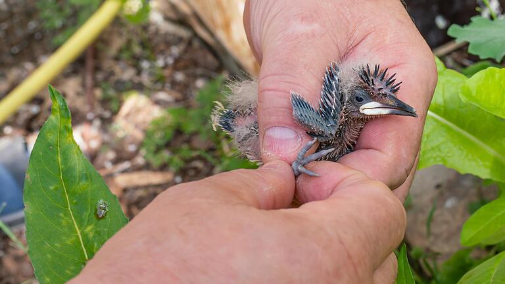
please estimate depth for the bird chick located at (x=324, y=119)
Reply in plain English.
The distance from the camera to the bird chick located at (x=324, y=119) is 34.8 centimeters.

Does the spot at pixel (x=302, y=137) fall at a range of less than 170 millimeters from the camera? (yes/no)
No

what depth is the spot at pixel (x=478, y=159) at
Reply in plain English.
Looking through the camera, the spot at pixel (x=478, y=159) is about 40.2 centimeters away.

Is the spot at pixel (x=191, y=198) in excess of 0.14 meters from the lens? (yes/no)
Yes

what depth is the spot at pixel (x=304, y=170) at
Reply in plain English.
The depth of the spot at pixel (x=304, y=170) is 32.7 centimeters.

